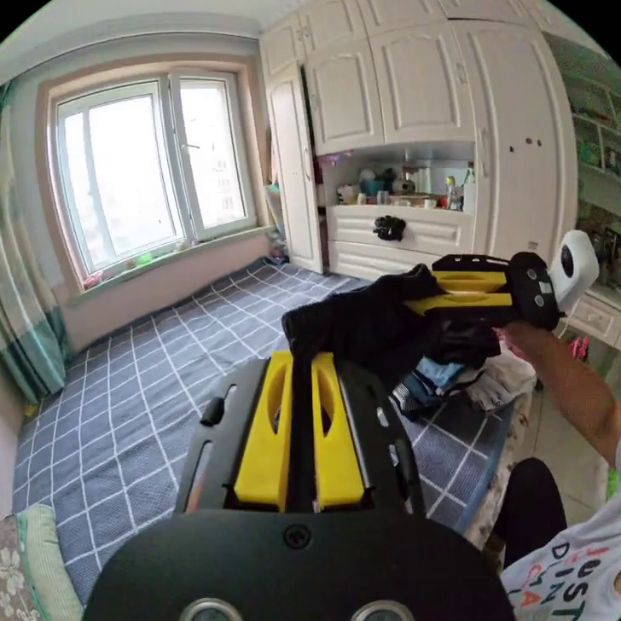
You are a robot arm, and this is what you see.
How far from the bed at 145,379 is point 255,302?
Around 2.8 feet
Which one is more in the foreground, point 258,158 or the bed at 145,379?
The bed at 145,379
distance from point 270,247 to point 161,259?
Around 3.1 feet
I want to know how far point 161,259 is from the camera.
Around 4.8 feet
Tell me the distance between the camera and point 255,302.
Around 5.2 feet
camera distance: point 114,246 less than point 270,247? Write 1 for yes and 0 for no.
1
Camera-to-point 374,237 range?
Around 4.7 feet
